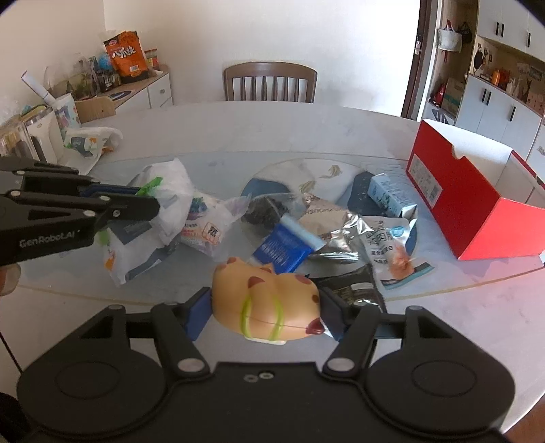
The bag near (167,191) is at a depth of 0.17 meters.
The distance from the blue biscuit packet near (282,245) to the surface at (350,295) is 0.07 meters.
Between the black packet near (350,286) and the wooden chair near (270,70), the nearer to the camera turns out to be the black packet.
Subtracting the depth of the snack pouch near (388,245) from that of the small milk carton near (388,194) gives 0.04 meters.
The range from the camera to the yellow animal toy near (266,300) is 0.13 meters.
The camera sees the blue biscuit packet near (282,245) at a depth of 0.20 meters.
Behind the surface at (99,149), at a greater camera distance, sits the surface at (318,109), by 0.19 meters.
